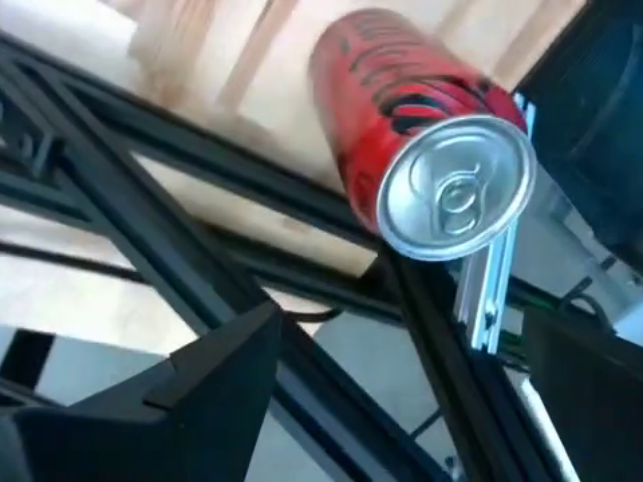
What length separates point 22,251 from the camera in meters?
0.278

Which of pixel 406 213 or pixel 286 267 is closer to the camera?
pixel 406 213

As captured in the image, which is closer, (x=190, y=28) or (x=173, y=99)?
(x=190, y=28)

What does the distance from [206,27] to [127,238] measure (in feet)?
0.368

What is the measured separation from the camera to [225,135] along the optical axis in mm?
251

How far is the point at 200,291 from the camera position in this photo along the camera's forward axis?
153 millimetres

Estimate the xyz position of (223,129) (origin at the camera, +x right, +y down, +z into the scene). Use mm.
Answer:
(-54, -62, 248)

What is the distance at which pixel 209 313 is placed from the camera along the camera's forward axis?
152 millimetres

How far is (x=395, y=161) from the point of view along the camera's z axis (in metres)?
0.132

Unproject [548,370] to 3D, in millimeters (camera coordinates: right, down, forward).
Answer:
(47, 27, 86)

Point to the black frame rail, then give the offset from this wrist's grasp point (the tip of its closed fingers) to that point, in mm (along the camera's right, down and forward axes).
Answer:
[170,255], offset (-73, -15, 50)

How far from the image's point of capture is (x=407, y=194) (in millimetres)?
139

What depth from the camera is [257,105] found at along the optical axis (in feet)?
0.791

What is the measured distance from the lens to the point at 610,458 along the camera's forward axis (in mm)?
68

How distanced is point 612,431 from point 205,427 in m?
0.066

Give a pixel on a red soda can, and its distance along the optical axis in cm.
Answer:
(423, 149), 13.0 cm

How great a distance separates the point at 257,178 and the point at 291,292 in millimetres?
91

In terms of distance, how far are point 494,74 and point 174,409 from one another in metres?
0.257
